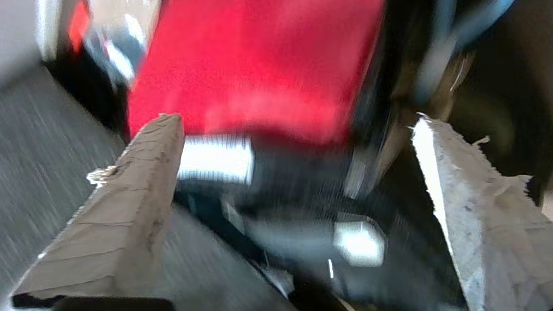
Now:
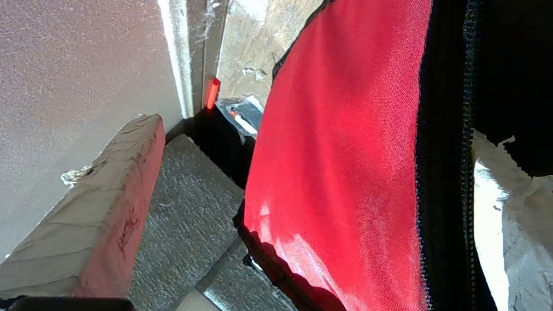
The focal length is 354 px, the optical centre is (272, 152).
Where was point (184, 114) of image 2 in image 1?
[40, 39]
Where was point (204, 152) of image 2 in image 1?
[64, 88]
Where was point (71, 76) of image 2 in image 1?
out of view
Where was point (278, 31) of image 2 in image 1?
out of view
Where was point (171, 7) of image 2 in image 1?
out of view
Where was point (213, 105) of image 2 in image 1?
[77, 35]
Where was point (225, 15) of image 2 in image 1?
out of view
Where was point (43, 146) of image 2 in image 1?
out of view
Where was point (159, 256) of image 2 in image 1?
[6, 202]
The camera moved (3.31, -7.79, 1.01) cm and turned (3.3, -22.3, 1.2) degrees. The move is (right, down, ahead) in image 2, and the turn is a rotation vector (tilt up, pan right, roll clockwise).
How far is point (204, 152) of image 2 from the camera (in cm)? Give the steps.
In image 1: (64, 88)
Lens distortion: small
Without the rotation = (64, 88) rotated by (-3.3, 22.3, -1.2) degrees = (221, 118)
Parallax in y = 118 - 152 = -34 px
Pixels from centre = 118 - 152 = -34 px
Depth = (focal length * move down - pixels from centre * move ahead) / parallax = (354 * (-7.79) - (-34) * 1.01) / (-34) = (-2757.66 - (-34.34)) / (-34) = -2723.32 / (-34) = 80.1 cm
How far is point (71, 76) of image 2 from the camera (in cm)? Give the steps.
In image 1: out of view, so can't triangulate
Depth by eye ≈ 27.8 cm
